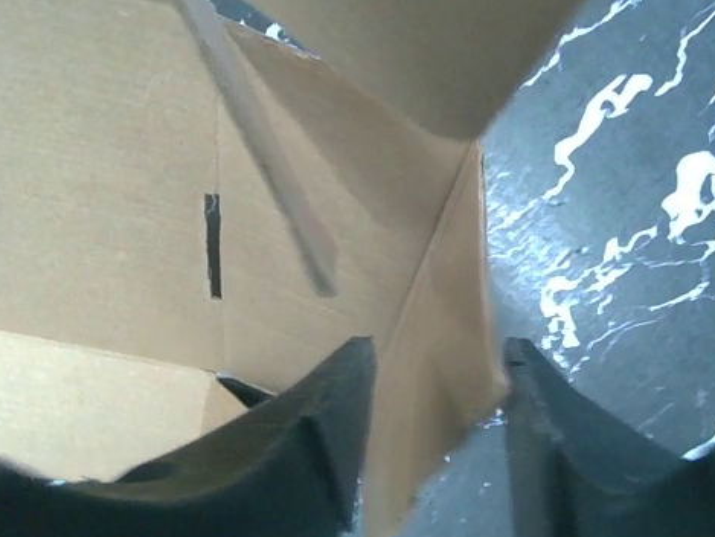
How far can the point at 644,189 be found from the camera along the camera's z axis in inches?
10.60

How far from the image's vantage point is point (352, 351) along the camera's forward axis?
132 mm

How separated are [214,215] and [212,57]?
60 millimetres

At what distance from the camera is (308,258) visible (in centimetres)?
27.1

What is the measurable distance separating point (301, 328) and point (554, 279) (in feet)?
0.357

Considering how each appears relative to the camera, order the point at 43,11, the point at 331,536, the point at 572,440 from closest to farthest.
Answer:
the point at 572,440
the point at 331,536
the point at 43,11

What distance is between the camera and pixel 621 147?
10.59 inches

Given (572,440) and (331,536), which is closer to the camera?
(572,440)

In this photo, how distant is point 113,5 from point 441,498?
0.236m

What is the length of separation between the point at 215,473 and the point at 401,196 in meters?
0.199

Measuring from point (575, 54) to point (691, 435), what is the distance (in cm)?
17.6

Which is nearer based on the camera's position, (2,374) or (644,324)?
(644,324)

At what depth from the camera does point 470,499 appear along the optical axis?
0.948 feet

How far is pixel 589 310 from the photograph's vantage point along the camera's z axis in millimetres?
276

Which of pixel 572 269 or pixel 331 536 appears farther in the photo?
pixel 572 269

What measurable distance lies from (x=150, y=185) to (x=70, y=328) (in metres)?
0.072

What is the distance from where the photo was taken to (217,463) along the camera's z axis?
8.0cm

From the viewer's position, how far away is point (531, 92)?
271 millimetres

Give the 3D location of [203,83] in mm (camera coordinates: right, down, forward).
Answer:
(-57, -70, 263)

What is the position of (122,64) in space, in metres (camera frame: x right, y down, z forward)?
(-0.086, -0.076, 0.264)

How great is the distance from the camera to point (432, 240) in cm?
26.5

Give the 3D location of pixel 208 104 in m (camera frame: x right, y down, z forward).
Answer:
(-0.055, -0.062, 0.264)

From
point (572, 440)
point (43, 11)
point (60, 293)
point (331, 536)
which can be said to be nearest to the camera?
point (572, 440)
